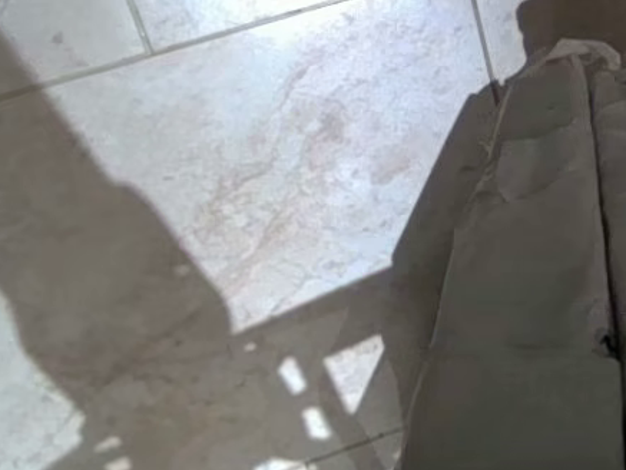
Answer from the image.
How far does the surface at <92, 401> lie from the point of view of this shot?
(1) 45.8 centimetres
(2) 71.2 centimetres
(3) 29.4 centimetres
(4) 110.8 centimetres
(2) 71.2 centimetres
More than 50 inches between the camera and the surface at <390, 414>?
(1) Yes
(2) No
(2) No
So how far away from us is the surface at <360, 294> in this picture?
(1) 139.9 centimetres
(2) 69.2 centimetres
(2) 69.2 centimetres
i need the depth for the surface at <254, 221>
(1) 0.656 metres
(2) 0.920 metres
(1) 0.656 metres
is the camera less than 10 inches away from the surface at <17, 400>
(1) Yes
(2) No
(2) No
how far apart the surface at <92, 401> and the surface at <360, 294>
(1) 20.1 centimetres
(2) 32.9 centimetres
(1) 20.1 centimetres
